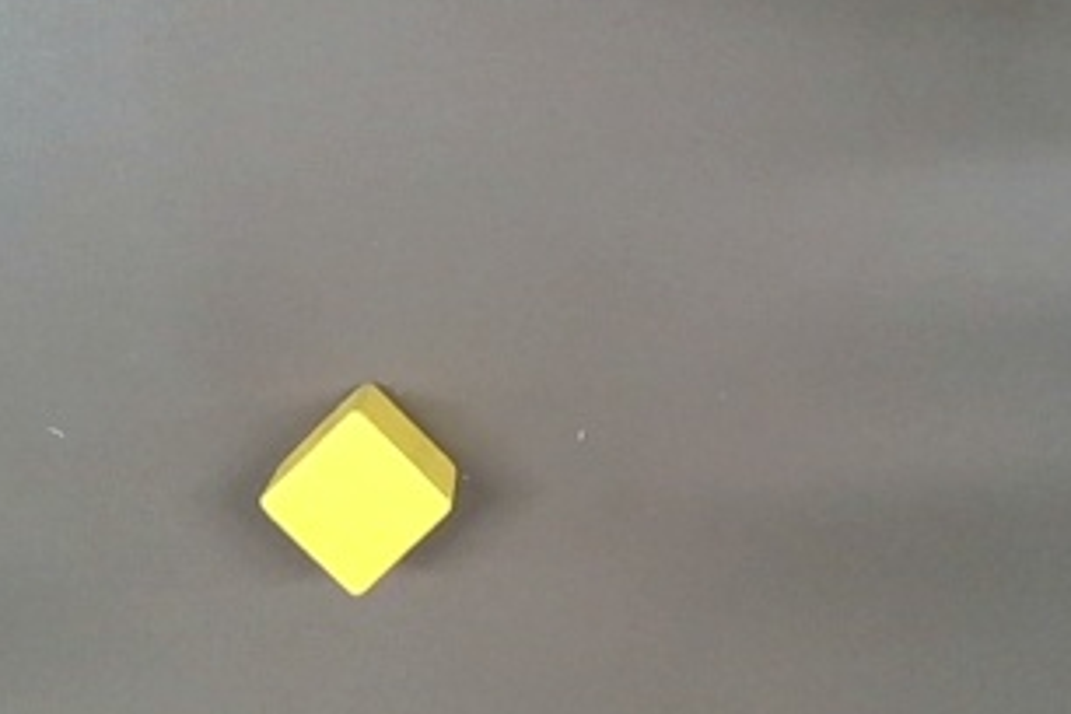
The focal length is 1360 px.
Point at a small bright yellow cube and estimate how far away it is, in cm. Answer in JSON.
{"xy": [369, 481], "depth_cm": 46.0}
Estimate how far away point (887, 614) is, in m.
0.526
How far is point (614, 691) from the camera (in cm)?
53.1
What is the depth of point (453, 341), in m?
0.511
